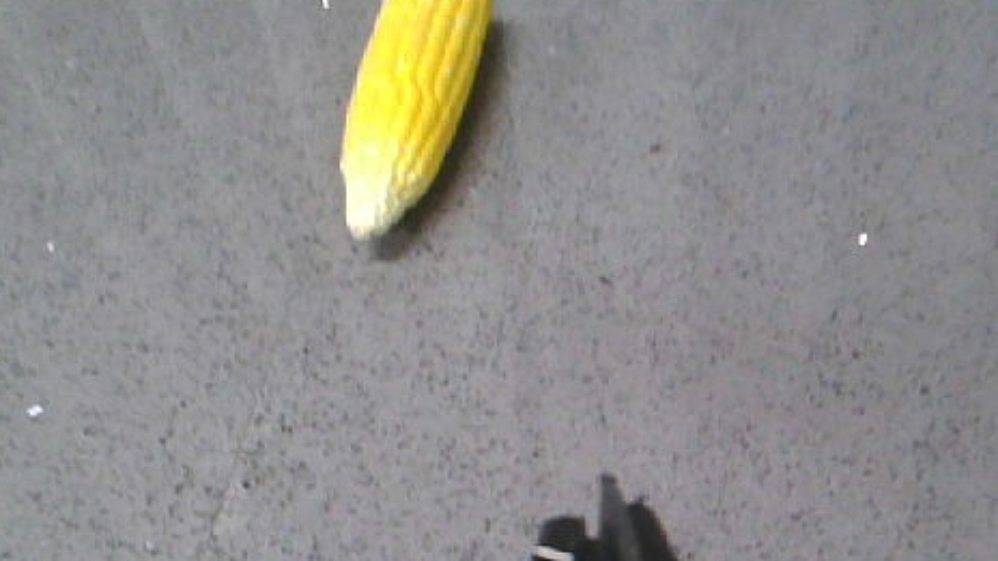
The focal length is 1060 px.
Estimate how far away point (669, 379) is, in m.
0.38
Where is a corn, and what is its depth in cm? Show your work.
Pixel: (416, 72)
Endpoints: (357, 81), (461, 115)
Span in the image = sqrt((461 - 357)^2 + (115 - 81)^2) = 109 px
True span: about 4.6 cm
Distance from the camera = focal length * true span / span in the image = 1060 * 4.6 / 109 = 44.7 cm
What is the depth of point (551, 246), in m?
0.43
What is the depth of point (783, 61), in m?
0.52
